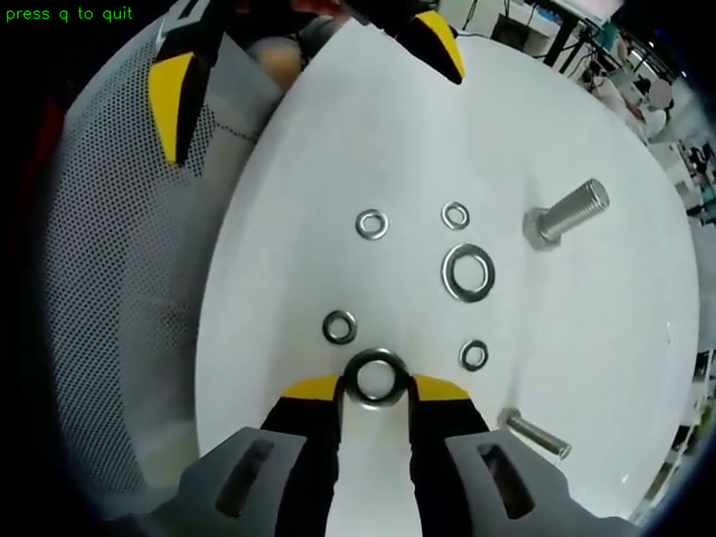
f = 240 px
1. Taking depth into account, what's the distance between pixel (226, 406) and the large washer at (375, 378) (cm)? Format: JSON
{"answer_cm": 10.3}
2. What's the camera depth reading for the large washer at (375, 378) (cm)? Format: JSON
{"answer_cm": 12.3}
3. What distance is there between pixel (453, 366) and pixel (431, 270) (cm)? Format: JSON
{"answer_cm": 5.8}
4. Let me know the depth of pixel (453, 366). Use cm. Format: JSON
{"answer_cm": 12.3}
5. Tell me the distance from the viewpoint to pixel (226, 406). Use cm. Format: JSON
{"answer_cm": 12.0}
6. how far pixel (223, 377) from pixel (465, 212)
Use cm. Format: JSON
{"answer_cm": 19.2}
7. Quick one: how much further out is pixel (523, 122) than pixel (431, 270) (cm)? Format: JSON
{"answer_cm": 2.7}
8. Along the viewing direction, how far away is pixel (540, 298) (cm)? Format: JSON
{"answer_cm": 12.9}
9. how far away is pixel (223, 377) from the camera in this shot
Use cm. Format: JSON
{"answer_cm": 12.4}
